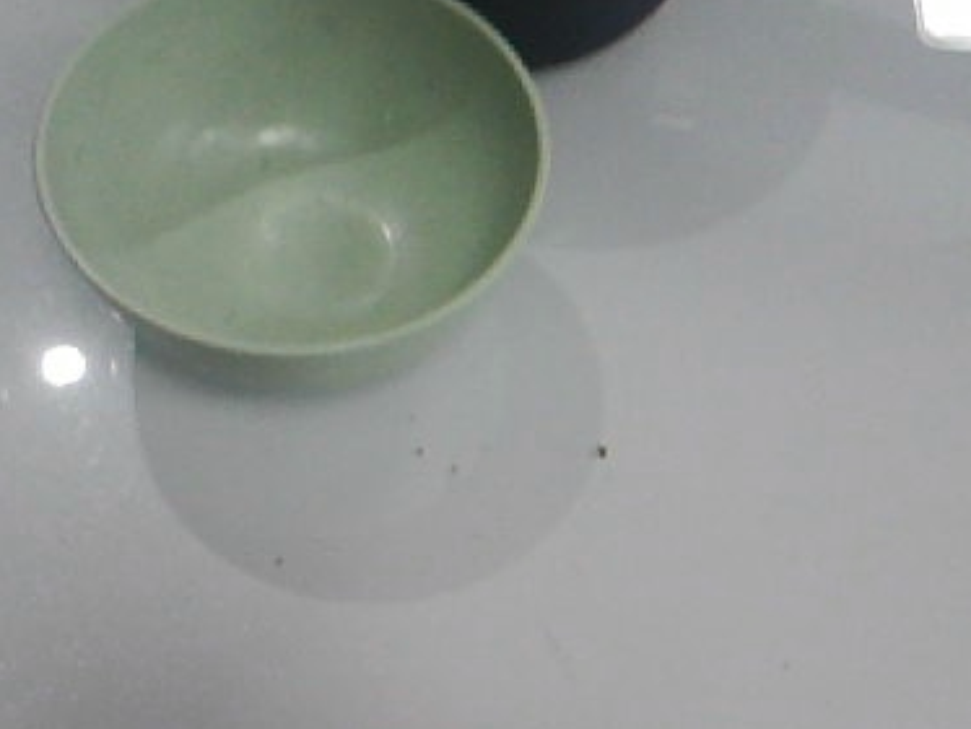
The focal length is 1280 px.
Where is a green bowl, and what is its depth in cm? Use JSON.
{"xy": [292, 159], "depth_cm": 41.8}
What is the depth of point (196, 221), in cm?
40.6
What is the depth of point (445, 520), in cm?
36.3
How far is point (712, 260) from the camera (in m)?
0.41
